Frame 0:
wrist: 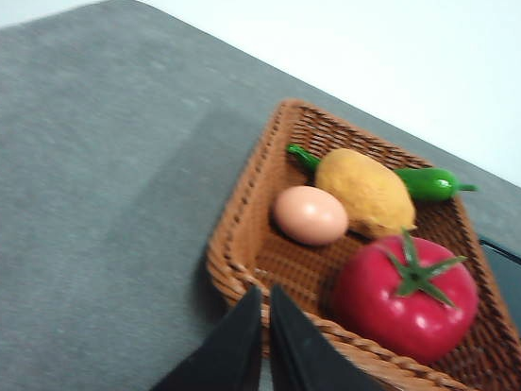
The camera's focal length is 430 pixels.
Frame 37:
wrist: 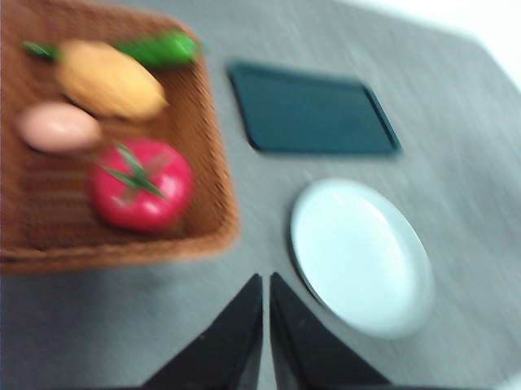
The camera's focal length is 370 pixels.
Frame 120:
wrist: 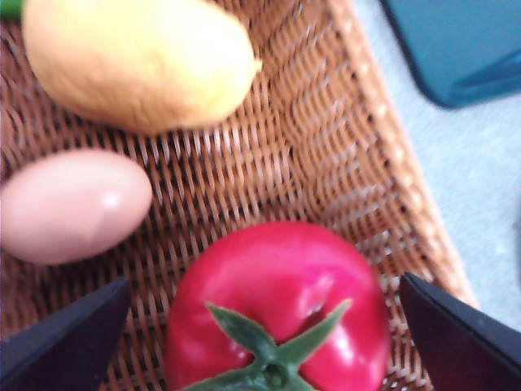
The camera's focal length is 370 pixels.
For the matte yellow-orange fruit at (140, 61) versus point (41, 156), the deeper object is point (41, 156).
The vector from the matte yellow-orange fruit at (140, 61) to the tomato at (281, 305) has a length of 105 mm.
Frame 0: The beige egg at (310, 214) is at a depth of 311 mm.
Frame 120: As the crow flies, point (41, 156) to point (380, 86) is 161 mm.
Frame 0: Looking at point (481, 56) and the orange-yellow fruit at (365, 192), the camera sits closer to the orange-yellow fruit at (365, 192).
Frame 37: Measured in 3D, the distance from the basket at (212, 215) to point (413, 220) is 316 mm.
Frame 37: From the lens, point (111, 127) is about 377 mm away.
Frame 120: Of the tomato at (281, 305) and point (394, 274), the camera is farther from point (394, 274).
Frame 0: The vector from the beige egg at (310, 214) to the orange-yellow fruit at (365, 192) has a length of 61 mm.
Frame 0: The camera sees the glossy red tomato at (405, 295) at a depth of 233 mm.
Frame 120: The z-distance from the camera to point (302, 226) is 131 mm.
